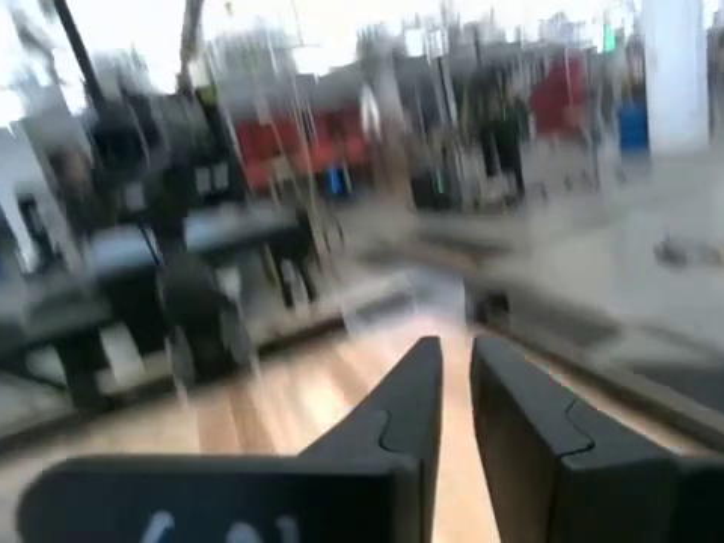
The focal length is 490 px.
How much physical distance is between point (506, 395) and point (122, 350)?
1.174 meters

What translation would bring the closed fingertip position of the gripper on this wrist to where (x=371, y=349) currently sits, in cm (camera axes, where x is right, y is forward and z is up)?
(-0.5, 62.7, -9.7)

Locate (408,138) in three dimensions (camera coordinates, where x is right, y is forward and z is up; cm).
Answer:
(47.1, 487.2, 133.7)

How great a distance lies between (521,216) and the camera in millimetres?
4633

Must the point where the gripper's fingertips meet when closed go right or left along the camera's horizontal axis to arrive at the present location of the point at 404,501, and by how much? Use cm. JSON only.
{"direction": "left", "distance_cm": 1.8}

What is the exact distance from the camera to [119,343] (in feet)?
3.624

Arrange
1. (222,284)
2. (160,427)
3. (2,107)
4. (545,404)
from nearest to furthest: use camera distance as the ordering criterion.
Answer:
(545,404) → (160,427) → (222,284) → (2,107)

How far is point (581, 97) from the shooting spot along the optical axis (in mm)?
4734

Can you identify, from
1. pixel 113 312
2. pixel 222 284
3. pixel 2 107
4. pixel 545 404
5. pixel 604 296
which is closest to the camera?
pixel 545 404

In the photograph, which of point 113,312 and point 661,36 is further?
point 661,36

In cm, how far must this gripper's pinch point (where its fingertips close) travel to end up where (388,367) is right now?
57.2

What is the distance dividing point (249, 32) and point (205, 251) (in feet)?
12.337

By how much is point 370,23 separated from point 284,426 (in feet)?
15.076

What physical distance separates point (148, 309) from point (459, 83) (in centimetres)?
431.7

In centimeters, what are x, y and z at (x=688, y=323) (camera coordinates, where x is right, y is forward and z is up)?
(154.5, 215.2, -24.7)

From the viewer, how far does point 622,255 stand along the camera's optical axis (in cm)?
315.3

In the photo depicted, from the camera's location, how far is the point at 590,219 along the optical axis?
13.364 ft

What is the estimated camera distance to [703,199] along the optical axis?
3.799 meters

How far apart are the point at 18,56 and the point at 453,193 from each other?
3633 mm

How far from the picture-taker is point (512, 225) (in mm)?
4428

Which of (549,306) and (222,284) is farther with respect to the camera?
(549,306)

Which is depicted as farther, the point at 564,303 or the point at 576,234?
the point at 576,234

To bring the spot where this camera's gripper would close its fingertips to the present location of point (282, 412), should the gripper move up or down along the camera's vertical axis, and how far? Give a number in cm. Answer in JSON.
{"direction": "down", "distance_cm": 15.8}

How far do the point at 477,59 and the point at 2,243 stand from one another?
4.230m

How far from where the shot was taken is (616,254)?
320.3cm

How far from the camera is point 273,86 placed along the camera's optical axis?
14.502 ft

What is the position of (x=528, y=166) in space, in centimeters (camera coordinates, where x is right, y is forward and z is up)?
(177.1, 502.2, 111.2)
